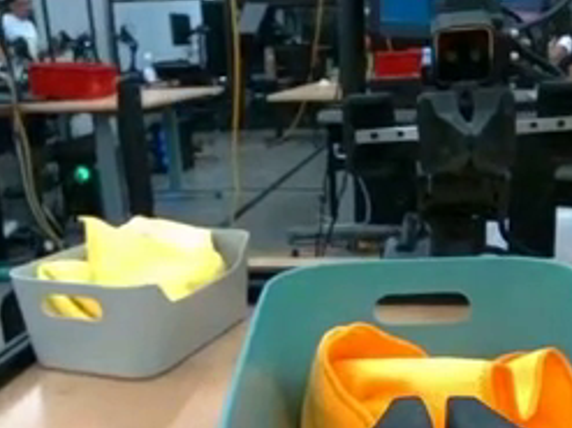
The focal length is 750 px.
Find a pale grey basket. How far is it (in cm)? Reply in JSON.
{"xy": [133, 343], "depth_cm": 60.8}
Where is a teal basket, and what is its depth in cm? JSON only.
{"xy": [524, 294], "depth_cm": 46.5}
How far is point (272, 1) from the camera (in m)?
5.29
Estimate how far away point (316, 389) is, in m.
0.40
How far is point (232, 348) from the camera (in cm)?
68.4
